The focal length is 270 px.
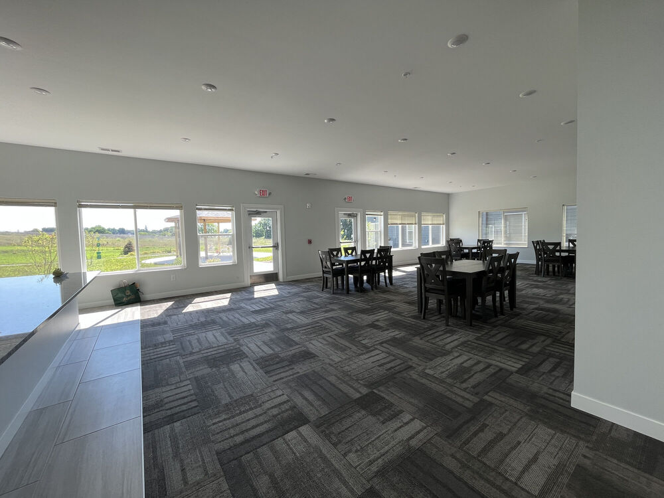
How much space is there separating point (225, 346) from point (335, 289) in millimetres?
3178

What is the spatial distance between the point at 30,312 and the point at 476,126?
5.20 m

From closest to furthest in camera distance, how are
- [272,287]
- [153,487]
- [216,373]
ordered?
[153,487], [216,373], [272,287]

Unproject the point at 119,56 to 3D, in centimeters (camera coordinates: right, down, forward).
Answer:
(-176, -160, 227)

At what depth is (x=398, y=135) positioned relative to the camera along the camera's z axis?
171 inches

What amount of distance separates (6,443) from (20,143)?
4834mm

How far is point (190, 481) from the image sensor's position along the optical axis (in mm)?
1461

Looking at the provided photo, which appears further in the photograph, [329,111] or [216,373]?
[329,111]

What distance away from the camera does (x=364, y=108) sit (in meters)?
3.37

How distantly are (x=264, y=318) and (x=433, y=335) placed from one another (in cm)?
243

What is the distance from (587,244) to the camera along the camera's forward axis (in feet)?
5.98

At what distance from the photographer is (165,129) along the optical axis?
384 centimetres

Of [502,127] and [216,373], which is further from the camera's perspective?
[502,127]

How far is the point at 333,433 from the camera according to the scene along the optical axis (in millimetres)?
1776

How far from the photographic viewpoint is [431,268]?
378 cm

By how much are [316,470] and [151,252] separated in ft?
18.3

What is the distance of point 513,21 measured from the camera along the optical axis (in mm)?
2004

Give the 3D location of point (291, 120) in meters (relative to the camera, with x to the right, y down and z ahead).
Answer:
(-0.55, -1.72, 3.66)

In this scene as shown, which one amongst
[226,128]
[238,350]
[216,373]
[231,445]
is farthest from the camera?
[226,128]

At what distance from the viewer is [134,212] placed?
17.7ft

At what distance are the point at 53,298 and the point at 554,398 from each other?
3.99 meters

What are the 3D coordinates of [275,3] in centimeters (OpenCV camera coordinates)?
(-37, -161, 179)

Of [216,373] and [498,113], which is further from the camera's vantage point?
[498,113]
